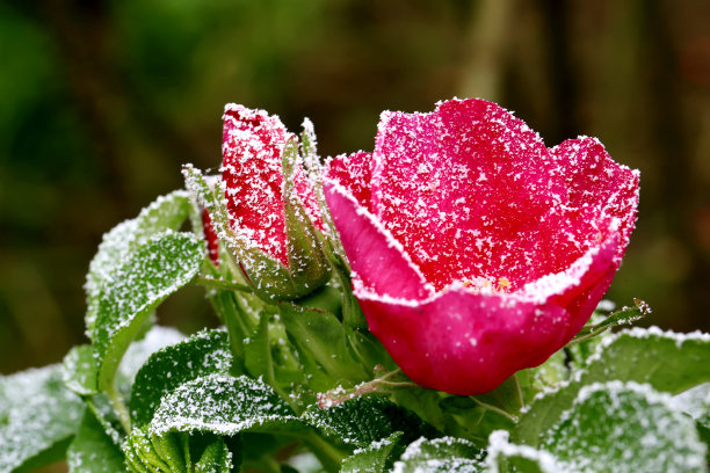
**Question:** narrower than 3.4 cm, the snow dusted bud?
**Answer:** Yes

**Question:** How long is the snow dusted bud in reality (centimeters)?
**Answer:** 3.6

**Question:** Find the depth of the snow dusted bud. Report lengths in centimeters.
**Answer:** 23.9

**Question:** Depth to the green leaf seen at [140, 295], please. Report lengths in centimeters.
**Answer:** 25.7

